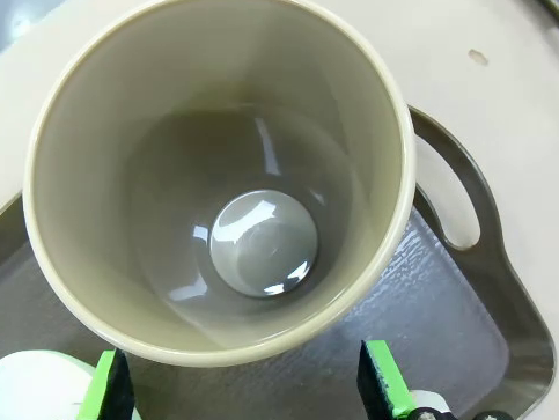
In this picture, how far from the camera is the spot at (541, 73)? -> approx. 26.1 centimeters
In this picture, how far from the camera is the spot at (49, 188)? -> approx. 8.9 centimeters
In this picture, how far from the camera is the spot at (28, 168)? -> approx. 8.5 centimeters
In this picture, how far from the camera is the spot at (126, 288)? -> approx. 10.9 centimeters
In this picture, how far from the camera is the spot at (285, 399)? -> approx. 22.5 centimeters
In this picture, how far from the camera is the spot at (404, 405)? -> approx. 9.9 centimeters
